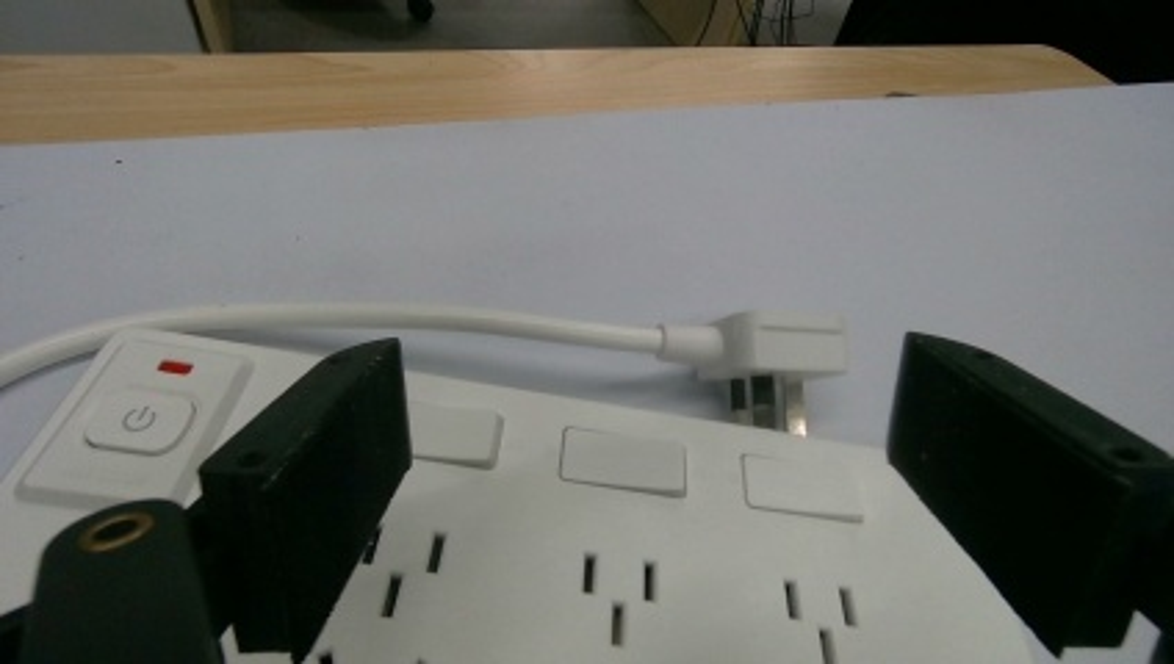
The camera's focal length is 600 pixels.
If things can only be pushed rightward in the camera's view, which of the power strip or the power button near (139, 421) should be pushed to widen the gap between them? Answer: the power strip
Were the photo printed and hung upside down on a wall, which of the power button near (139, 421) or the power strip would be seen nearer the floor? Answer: the power button
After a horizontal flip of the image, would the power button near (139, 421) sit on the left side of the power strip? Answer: no
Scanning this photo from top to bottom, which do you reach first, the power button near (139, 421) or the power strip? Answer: the power button
